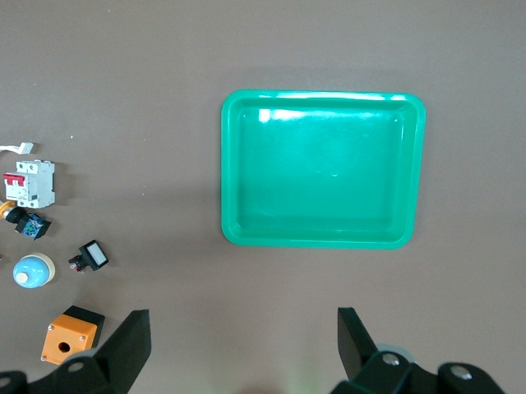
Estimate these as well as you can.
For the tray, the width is thirty-three centimetres.
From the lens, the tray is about fifty-six centimetres away.
